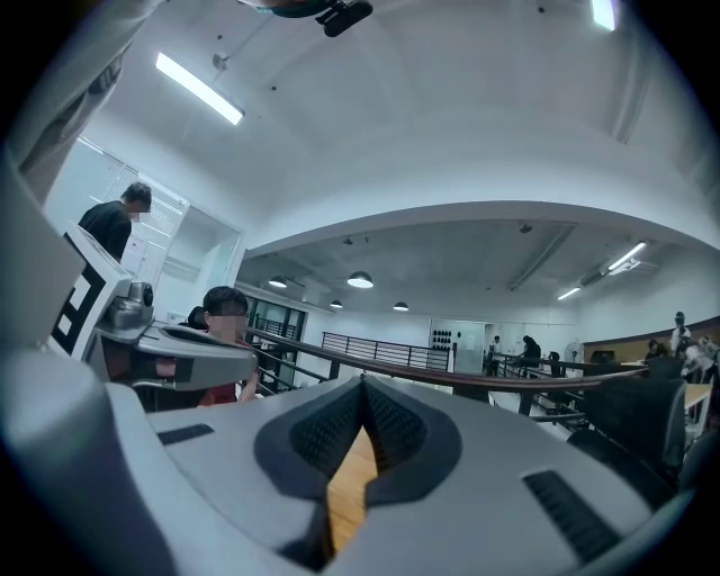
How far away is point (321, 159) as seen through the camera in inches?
87.09

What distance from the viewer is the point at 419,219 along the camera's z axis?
4.382 ft

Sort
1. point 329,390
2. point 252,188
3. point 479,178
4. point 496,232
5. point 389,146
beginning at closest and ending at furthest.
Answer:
point 329,390, point 479,178, point 389,146, point 252,188, point 496,232

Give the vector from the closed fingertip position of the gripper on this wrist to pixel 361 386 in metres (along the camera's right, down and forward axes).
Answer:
(0.006, 0.005, -0.010)

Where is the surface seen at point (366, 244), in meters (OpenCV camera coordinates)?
(0.073, -1.126, 3.911)

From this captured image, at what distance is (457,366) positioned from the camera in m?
5.173

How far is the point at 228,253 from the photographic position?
223.9 centimetres

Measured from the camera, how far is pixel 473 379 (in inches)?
30.90

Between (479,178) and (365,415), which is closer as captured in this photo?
(365,415)

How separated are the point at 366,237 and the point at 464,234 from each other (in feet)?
6.797

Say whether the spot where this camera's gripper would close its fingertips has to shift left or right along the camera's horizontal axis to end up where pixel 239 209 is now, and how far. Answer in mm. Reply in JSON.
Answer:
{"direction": "left", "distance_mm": 1970}

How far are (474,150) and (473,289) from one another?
467.4 centimetres

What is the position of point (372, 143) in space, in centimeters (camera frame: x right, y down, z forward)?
(13.2, -200.5, 184.7)

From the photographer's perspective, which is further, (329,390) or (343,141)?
(343,141)

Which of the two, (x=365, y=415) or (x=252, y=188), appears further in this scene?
(x=252, y=188)

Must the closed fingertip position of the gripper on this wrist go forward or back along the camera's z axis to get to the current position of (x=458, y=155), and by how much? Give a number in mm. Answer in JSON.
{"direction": "forward", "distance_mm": 1107}

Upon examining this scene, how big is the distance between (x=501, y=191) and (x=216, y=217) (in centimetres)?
331.5

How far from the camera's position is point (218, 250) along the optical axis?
2.414 metres

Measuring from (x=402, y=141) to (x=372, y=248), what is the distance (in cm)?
252.0

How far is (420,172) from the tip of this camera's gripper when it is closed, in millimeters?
1771

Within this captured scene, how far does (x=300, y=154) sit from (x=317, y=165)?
0.323m

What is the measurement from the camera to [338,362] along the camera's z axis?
1.196 m

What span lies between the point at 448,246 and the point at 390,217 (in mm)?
2709

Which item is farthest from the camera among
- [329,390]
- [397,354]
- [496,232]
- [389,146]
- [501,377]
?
[397,354]

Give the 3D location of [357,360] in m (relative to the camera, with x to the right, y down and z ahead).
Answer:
(-0.041, 0.469, 1.118)

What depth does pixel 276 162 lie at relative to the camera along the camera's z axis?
221.3 cm

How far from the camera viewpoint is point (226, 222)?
2.029m
